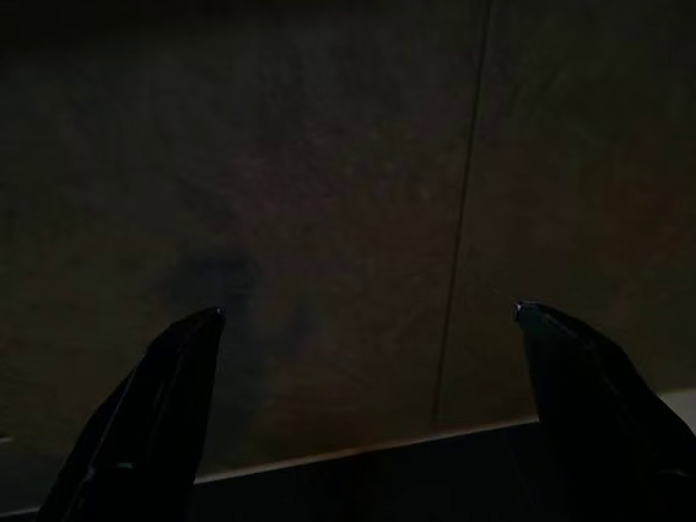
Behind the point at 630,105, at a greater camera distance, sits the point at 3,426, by 18.5 centimetres.
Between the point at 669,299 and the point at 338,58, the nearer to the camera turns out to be the point at 338,58.
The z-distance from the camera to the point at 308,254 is 36.8 centimetres.
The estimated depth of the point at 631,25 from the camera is 27.2 centimetres.
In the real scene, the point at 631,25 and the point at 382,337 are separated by 30.8 centimetres, point to point.
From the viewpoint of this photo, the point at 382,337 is 47.2 centimetres away.
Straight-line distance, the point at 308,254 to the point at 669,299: 37.9 centimetres.
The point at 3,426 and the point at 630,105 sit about 62.1 centimetres from each other.
